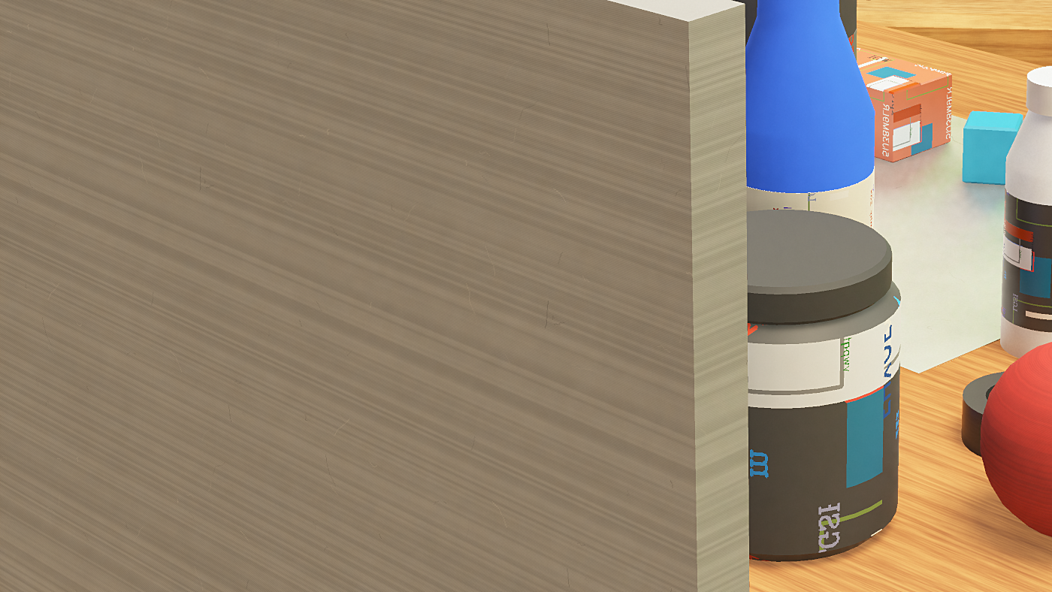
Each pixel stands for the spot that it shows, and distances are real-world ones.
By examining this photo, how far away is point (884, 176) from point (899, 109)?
37 mm

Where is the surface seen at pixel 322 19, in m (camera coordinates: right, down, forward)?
(-0.058, -0.079, 0.769)

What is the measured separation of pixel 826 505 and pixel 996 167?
41.4cm

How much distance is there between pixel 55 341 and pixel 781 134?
0.289m

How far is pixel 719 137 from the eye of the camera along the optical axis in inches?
26.60

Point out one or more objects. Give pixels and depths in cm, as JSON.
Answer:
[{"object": "jar", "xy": [820, 384], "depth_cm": 97.6}]

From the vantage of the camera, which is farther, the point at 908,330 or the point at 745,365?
the point at 908,330

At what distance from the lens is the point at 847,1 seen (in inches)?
43.31

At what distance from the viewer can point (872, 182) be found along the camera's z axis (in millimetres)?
1063

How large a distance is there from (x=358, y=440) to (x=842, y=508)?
0.819 feet

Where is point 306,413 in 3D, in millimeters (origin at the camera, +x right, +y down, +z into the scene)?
(-68, 36, 835)

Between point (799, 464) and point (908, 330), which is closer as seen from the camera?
point (799, 464)

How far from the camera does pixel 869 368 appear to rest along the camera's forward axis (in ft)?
3.229

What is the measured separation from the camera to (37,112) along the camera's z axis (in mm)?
905

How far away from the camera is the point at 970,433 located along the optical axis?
1087 mm

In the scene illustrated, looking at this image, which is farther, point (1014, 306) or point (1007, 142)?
point (1007, 142)

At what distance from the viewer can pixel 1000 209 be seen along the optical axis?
1336mm

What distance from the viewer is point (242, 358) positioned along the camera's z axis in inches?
33.60
